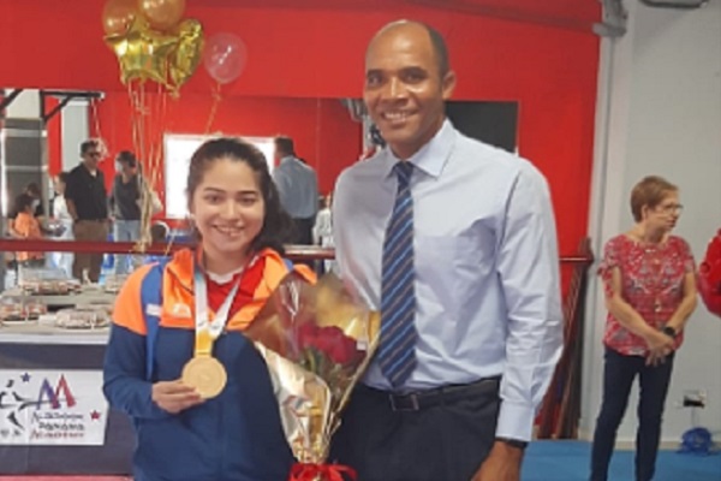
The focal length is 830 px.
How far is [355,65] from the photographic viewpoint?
4980 mm

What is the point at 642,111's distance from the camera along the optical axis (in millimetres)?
4312

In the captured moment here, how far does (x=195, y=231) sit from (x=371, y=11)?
337 centimetres

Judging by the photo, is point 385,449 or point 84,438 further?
point 84,438

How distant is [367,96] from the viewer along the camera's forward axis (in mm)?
1642

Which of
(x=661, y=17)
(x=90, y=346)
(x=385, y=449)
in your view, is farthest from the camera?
(x=661, y=17)

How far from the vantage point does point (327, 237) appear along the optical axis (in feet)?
16.3

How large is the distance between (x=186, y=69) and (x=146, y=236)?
908 mm

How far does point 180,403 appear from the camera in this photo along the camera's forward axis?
5.27 ft

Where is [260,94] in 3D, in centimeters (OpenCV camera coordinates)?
(-61, -88, 502)

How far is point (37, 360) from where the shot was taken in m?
3.40

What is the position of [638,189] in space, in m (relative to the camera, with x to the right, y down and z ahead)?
(1.18, -0.22, 3.53)

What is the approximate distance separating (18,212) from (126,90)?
5.71 feet

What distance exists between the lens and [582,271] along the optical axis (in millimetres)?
4707

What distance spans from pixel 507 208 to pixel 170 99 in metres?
3.87

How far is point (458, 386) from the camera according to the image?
65.8 inches

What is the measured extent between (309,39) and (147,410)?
365 centimetres

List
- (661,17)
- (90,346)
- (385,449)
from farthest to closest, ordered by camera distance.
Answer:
(661,17)
(90,346)
(385,449)

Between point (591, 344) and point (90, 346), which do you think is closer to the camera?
point (90, 346)

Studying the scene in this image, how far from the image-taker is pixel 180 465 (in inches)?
65.9

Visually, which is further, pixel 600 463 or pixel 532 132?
pixel 532 132

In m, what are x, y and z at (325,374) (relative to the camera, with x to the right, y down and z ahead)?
(-0.07, 0.26, 1.60)

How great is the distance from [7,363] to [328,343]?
7.51 feet
